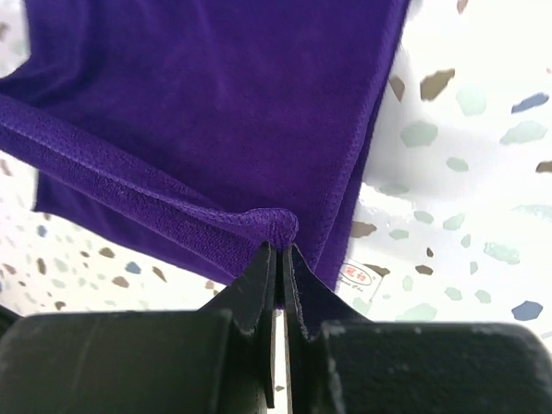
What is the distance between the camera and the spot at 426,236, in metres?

0.218 metres

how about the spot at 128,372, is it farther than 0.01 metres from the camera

yes

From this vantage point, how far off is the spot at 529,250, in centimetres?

19.7 centimetres

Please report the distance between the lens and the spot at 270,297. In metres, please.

0.090 metres

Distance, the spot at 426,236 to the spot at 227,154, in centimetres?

14.0 centimetres

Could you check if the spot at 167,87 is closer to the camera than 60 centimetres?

yes

